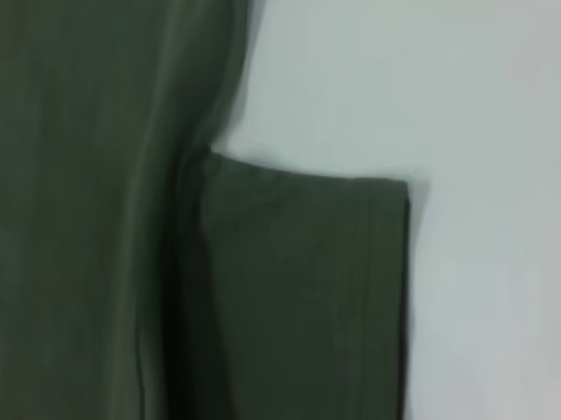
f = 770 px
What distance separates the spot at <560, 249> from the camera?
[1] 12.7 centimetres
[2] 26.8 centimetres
2
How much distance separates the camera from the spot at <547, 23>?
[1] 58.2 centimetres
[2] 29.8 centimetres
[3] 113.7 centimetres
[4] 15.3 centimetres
2
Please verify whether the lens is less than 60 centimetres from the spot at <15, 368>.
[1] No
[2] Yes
2
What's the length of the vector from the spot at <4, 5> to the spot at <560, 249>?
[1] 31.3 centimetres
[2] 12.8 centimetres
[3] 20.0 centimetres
1
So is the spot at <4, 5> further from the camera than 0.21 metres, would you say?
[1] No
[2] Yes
2
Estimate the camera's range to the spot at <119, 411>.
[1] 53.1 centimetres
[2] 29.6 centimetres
2
